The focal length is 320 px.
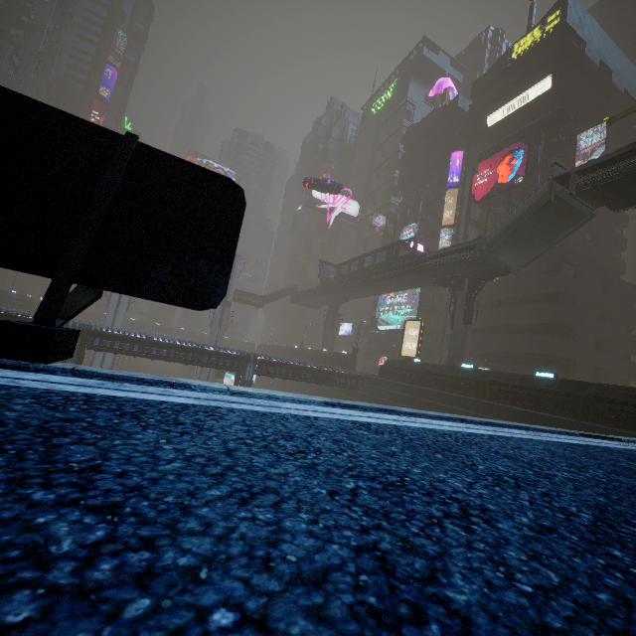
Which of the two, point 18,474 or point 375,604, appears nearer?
point 375,604

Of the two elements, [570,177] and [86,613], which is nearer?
[86,613]

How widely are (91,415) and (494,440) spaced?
3.19 meters

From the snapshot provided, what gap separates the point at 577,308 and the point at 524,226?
45.1 ft

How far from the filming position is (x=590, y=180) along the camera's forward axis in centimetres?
1969

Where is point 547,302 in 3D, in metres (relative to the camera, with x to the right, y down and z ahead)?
(22.40, -1.51, 31.09)

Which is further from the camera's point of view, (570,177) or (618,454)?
(570,177)

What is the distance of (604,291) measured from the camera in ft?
112

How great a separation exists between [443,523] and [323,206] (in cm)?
7671

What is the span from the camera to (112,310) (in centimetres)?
4450

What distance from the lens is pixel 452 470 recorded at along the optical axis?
65.9 inches

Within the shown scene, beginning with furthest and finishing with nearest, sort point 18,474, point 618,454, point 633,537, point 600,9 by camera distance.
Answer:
1. point 600,9
2. point 618,454
3. point 633,537
4. point 18,474

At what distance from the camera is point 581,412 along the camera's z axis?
17.0m

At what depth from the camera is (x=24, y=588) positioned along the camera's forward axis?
19.8 inches

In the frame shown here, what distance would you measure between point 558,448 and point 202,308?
4.57 metres

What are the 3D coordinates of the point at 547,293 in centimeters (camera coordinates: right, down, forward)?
(2253, -239, 3128)

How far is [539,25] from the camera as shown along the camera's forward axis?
3744 cm

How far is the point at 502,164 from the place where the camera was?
117 feet

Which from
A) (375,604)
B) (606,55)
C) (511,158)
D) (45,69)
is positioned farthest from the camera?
(45,69)

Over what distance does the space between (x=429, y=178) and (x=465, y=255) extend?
97.7ft

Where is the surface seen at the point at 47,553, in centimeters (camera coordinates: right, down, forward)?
(-50, 43, 59)

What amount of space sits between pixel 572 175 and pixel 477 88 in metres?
34.0

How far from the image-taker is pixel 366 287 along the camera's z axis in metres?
42.5
